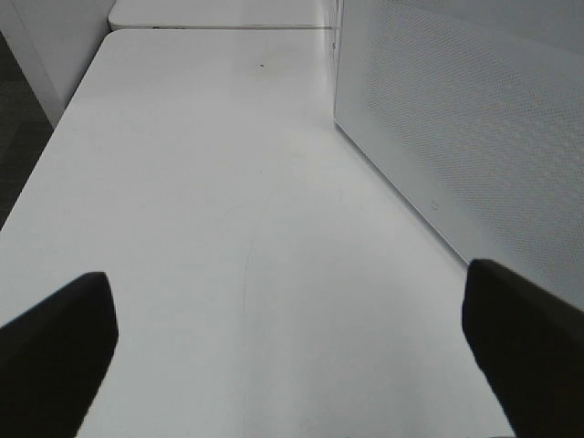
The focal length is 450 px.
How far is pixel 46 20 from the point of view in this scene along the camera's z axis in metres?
0.54

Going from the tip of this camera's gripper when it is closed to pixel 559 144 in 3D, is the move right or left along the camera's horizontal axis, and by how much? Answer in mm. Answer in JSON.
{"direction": "right", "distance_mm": 163}

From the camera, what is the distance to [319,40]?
0.68 m

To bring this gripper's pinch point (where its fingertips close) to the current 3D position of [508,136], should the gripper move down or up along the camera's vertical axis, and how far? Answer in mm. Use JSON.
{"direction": "up", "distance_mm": 74}

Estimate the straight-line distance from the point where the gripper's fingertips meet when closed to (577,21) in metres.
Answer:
0.23

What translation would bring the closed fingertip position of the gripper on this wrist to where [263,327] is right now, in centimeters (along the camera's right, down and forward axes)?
(-2.3, 7.6, 26.0)

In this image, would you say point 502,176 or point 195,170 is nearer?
point 502,176

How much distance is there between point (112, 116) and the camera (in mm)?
567

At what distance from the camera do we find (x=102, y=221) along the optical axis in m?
0.46

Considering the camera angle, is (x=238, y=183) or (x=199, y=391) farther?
(x=238, y=183)

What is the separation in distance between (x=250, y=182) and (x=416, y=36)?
22.4 cm

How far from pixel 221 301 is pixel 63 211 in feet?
0.66

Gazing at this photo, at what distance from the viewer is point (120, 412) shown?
33.9 centimetres

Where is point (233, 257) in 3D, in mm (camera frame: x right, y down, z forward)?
(-54, 56, 426)

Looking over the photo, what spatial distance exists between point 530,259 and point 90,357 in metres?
0.32

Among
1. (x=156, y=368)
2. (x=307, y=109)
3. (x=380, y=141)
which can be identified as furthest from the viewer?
(x=307, y=109)

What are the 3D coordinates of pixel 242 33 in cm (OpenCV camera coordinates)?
(-7.3, -25.4, 69.3)

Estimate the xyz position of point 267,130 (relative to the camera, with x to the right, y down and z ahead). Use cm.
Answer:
(-2.7, -8.4, 54.5)

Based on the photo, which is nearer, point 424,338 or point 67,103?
point 424,338

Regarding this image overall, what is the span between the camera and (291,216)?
457 mm

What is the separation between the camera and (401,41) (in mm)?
374

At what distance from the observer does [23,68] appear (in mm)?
534

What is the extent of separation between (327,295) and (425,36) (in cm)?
22.8

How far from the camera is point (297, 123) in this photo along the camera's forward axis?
0.55 m

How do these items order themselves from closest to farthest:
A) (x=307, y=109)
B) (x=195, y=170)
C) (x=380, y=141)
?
(x=380, y=141)
(x=195, y=170)
(x=307, y=109)

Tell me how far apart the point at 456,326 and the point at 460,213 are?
0.310ft

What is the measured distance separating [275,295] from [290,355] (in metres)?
0.06
